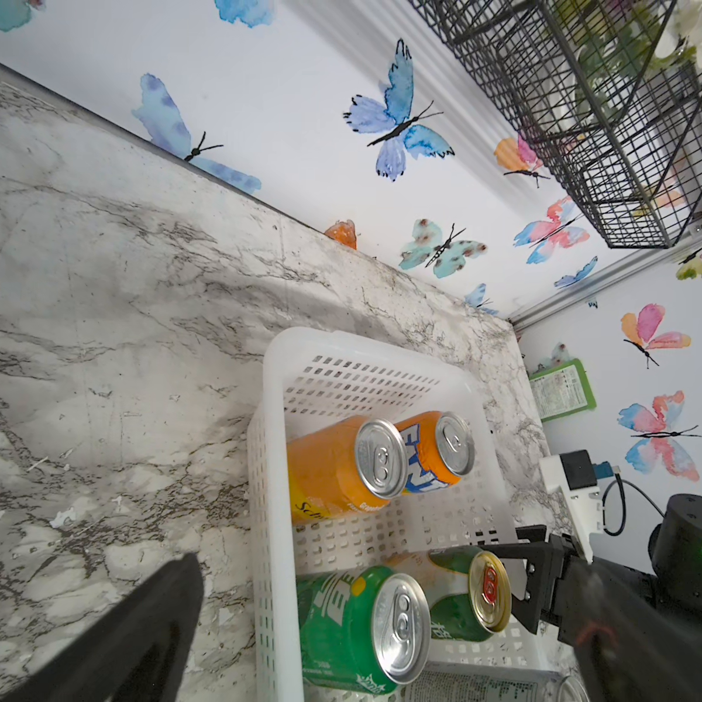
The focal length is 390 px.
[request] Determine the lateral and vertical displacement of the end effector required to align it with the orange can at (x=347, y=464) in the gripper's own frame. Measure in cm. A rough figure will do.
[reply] Left by 2 centimetres, down by 9 centimetres
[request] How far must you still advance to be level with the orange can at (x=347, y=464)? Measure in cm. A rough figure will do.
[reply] Around 14 centimetres
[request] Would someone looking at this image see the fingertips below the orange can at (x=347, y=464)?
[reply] Yes
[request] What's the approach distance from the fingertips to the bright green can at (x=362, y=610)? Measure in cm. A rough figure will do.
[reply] Around 8 centimetres
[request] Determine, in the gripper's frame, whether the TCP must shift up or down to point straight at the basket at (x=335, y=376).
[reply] Down
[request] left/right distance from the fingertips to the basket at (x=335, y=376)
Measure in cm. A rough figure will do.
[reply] Left by 4 centimetres
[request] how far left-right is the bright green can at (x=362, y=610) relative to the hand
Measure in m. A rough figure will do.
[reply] Left by 0.01 metres
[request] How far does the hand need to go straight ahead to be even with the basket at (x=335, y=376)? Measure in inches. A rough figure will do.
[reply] Around 9 inches
